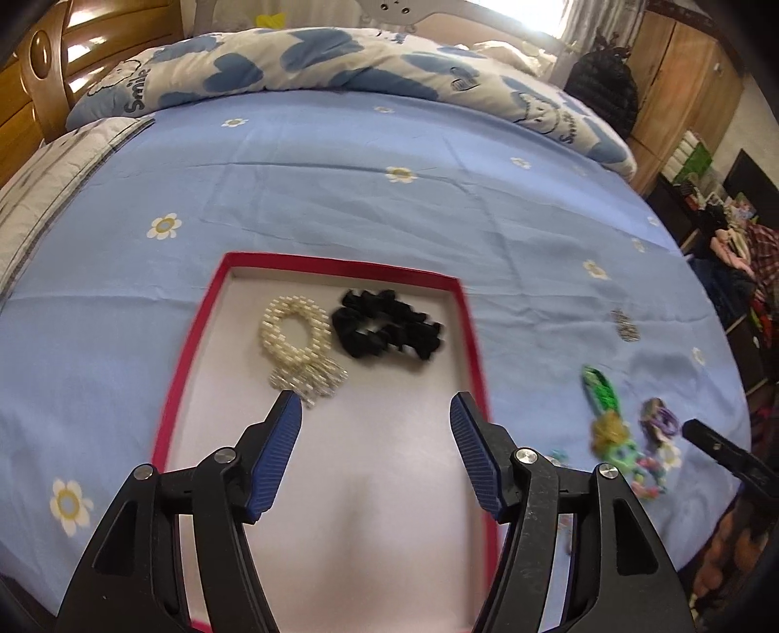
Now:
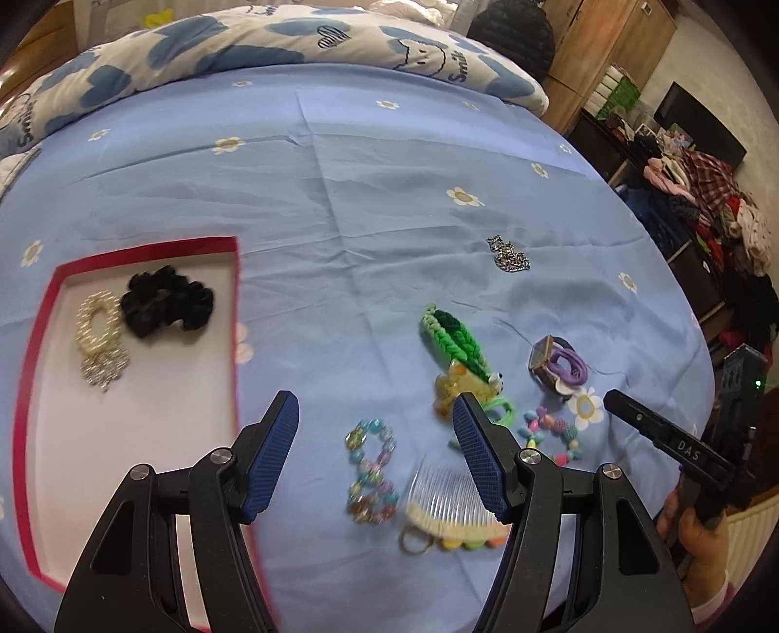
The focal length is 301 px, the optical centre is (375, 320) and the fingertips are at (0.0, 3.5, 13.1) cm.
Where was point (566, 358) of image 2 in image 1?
[664, 414]
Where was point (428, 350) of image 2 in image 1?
[587, 399]
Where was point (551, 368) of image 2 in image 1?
[654, 422]
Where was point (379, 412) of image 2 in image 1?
[561, 444]
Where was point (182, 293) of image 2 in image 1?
[406, 321]
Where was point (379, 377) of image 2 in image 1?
[560, 417]
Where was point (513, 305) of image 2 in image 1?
[632, 370]
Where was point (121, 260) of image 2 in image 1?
[316, 268]
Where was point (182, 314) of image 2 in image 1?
[410, 343]
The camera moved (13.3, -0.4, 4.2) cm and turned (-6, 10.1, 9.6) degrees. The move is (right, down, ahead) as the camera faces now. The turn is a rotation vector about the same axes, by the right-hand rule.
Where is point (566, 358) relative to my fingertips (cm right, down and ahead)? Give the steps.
Same point in image 1: (664, 414)
Lens distortion: too large to triangulate
Depth ≈ 24.5 cm
Right of the camera ≈ 18.4 cm
Down from the camera ≈ 3.6 cm
Offset = (right, down, depth) - fingertips = (18.4, 3.6, 24.5) - (0.0, 3.5, 13.1) = (18.4, 0.1, 11.4) cm
Between the fingers? no
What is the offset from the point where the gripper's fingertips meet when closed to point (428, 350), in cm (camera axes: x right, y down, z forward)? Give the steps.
Same point in image 1: (587, 399)
Lens distortion: too large to triangulate
Depth ≈ 23.8 cm
Right of the camera = (x - centre x) * depth / focal length = (428 - 375) * 23.8 / 301 = 4.2 cm
Down from the camera = (y - centre y) * depth / focal length = (350 - 320) * 23.8 / 301 = 2.4 cm
Offset = (right, down, depth) - fingertips = (4.2, 2.4, 23.8) - (0.0, 3.5, 13.1) = (4.2, -1.1, 10.7) cm
Between the fingers? no
